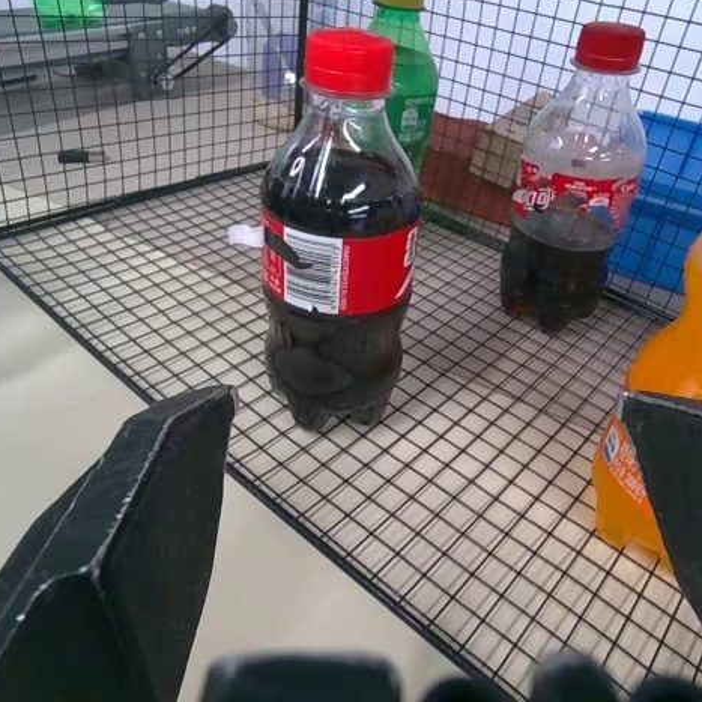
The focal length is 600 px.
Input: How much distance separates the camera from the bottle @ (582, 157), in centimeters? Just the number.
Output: 29.1
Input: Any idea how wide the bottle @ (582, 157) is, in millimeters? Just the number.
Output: 60
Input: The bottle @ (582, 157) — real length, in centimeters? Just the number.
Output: 15.9
